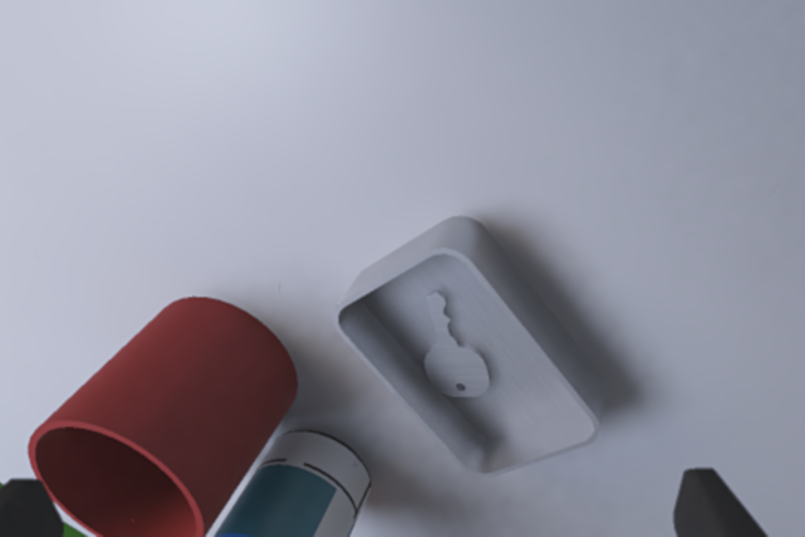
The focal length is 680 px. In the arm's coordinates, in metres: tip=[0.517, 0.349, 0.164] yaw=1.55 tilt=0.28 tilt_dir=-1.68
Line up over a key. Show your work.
Key: at (453, 357)
Going straight down, the gripper lands at: (525, 144)
Gap right in the picture ≈ -0.023 m
Gap up in the picture ≈ -0.089 m
Picture right, in the arm's axes = (cos(yaw), sin(yaw)) = (cos(1.55), sin(1.55)) = (0.021, 1.000)
Picture up, in the arm's axes = (-sin(yaw), cos(yaw)) = (-1.000, 0.021)
Move = gap right × picture right + gap up × picture up = -0.023 × (0.021, 1.000) + (-0.089) × (-1.000, 0.021) = (0.089, -0.025) m
New position = tip + move = (0.517, 0.349) + (0.089, -0.025) = (0.606, 0.324) m
Distance to move = √(0.089² + (-0.025)²) = 0.092 m
Lined up to begin with (within 0.02 m)? 0.092 ≥ 0.02, so no
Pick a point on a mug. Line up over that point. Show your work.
Mug: at (173, 412)
Going straight down, the gripper lands at: (525, 144)
Gap right in the picture ≈ -0.115 m
Gap up in the picture ≈ -0.090 m
Picture right, in the arm's axes = (cos(yaw), sin(yaw)) = (cos(1.55), sin(1.55)) = (0.021, 1.000)
Picture up, in the arm's axes = (-sin(yaw), cos(yaw)) = (-1.000, 0.021)
Move = gap right × picture right + gap up × picture up = -0.115 × (0.021, 1.000) + (-0.090) × (-1.000, 0.021) = (0.088, -0.117) m
New position = tip + move = (0.517, 0.349) + (0.088, -0.117) = (0.605, 0.232) m
Distance to move = √(0.088² + (-0.117)²) = 0.146 m
Lined up to begin with (within 0.02 m)? 0.146 ≥ 0.02, so no
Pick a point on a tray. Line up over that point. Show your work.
Tray: at (519, 378)
Going straight down, the gripper lands at: (525, 144)
Gap right in the picture ≈ 0.002 m
Gap up in the picture ≈ -0.097 m
Picture right, in the arm's axes = (cos(yaw), sin(yaw)) = (cos(1.55), sin(1.55)) = (0.021, 1.000)
Picture up, in the arm's axes = (-sin(yaw), cos(yaw)) = (-1.000, 0.021)
Move = gap right × picture right + gap up × picture up = 0.002 × (0.021, 1.000) + (-0.097) × (-1.000, 0.021) = (0.097, 0.000) m
New position = tip + move = (0.517, 0.349) + (0.097, 0.000) = (0.614, 0.349) m
Distance to move = √(0.097² + 0.000²) = 0.097 m
Lined up to begin with (within 0.02 m)? 0.097 ≥ 0.02, so no
